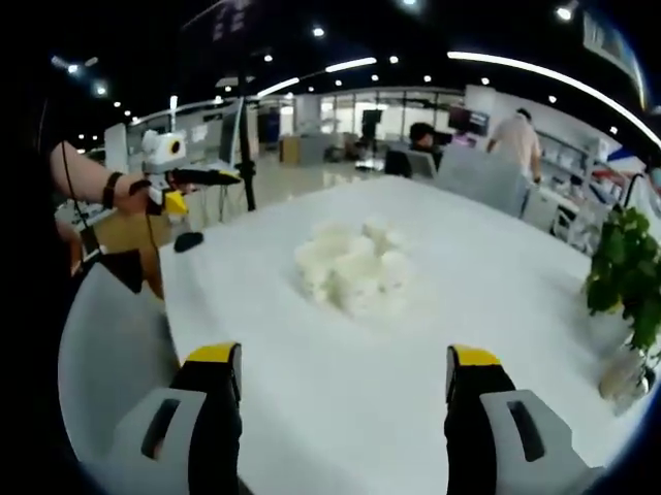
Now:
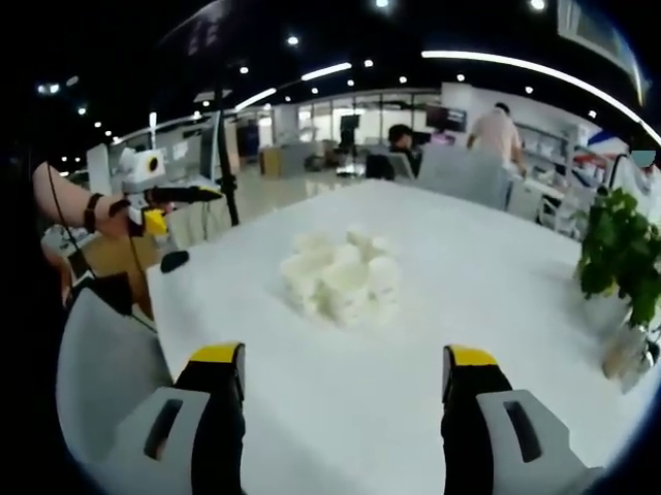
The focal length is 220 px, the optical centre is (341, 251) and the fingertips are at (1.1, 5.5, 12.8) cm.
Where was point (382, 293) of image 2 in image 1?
[392, 287]
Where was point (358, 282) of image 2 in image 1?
[369, 274]
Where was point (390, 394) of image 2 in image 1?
[392, 387]
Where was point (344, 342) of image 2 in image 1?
[351, 333]
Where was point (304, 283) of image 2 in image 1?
[315, 270]
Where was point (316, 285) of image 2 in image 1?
[328, 273]
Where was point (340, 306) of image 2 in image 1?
[350, 296]
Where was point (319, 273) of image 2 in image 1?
[332, 262]
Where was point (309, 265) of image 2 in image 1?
[322, 253]
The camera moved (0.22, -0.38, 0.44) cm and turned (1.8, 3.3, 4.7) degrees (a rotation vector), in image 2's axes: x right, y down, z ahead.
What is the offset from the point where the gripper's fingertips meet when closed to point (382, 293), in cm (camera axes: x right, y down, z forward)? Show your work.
Match in image 1: (392, 287)
Lens distortion: small
With the camera's turn undone = (392, 287) rotated by (-1.8, -3.3, -4.7) degrees = (382, 290)
Parallax in y = 290 − 293 = -3 px, too small to triangulate
Depth by eye ≈ 33.3 cm
Right of the camera ≈ 6.4 cm
Down from the camera ≈ 6.6 cm
From the fingertips = (right, down, depth) − fingertips = (6.4, 6.6, 33.3) − (1.1, 5.5, 12.8) = (5.3, 1.1, 20.5) cm
Between the fingers? no
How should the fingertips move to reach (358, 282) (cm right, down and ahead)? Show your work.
Match in image 1: (369, 274)
Lens distortion: small
With the camera's turn undone = (369, 274) rotated by (-1.8, -3.3, -4.7) degrees = (358, 279)
Parallax in y = 279 − 282 = -3 px, too small to triangulate
Depth by eye ≈ 31.3 cm
Right of the camera = (x − centre x) × depth ÷ focal length = (358 − 341) × 31.3 ÷ 220 = 2.4 cm
Down from the camera = (y − centre y) × depth ÷ focal length = (282 − 251) × 31.3 ÷ 220 = 4.4 cm
From the fingertips = (right, down, depth) − fingertips = (2.4, 4.4, 31.3) − (1.1, 5.5, 12.8) = (1.3, -1.1, 18.5) cm
Between the fingers? no
